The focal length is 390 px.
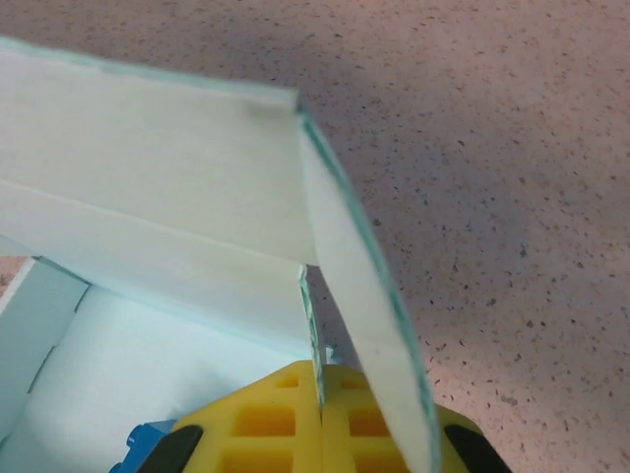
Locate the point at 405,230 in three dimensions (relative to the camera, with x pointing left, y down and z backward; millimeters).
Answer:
(-49, -6, -212)

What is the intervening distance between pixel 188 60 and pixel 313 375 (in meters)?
0.249

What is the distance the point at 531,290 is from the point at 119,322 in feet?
0.706

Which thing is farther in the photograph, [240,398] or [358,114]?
[358,114]

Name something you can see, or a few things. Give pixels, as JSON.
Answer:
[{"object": "lid", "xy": [148, 197]}]

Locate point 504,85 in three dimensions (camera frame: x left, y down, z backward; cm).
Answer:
(-11.5, -9.5, -23.3)

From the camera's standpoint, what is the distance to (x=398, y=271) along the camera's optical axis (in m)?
0.206

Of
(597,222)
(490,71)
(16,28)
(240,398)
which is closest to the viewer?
(240,398)

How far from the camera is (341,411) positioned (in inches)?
2.70

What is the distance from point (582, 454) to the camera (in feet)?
0.569

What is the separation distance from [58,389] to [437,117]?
25.4 cm

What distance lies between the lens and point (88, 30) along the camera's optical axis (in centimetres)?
27.8

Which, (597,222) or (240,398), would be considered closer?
(240,398)

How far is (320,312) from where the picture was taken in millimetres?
203

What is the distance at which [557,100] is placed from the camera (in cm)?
22.7

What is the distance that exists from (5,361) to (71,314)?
0.112ft

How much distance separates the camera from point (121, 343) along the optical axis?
0.652 feet

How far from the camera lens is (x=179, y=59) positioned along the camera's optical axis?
0.859 ft
